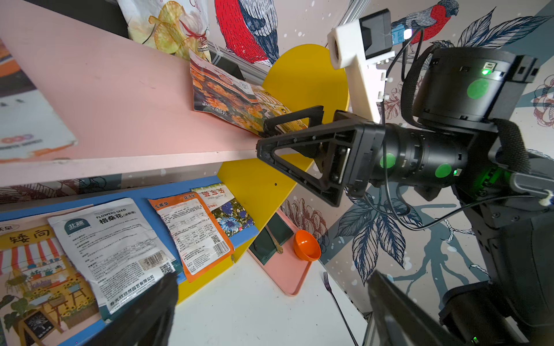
Give me the difference in range between the spot at 293,253 and the blue-flower packet at 231,212, the first being farther. I need it in millimeters. Digits only.

227

distance from the spot at 232,80 to the blue-flower packet at 231,212, in millimeters? Digits only.

296

I'm trying to tell which is farther from the camera, the white packet at 114,248 or the spot at 407,112.

white packet at 114,248

Do you think the orange-edged packet at 195,233 or the spot at 180,183 is closer to the camera?

orange-edged packet at 195,233

